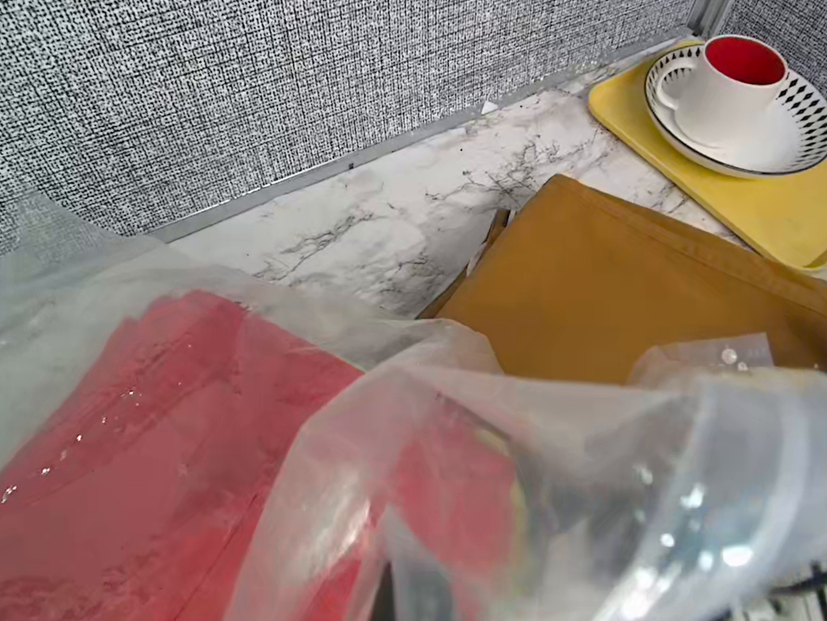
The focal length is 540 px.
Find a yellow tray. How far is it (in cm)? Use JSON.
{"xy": [804, 215], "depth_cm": 55.9}
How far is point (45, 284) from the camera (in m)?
0.487
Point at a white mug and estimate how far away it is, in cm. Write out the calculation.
Location: (735, 79)
Edge pixels: (700, 55), (755, 123)
Span in the image = √((755 − 700)² + (123 − 55)²) = 87 px
Real span ≈ 8.9 cm
Distance = focal length × real span ÷ span in the image = 540 × 8.9 ÷ 87 = 55.2 cm
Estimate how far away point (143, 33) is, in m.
0.442
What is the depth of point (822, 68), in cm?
67.8
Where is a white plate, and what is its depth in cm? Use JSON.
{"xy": [794, 137], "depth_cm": 60.0}
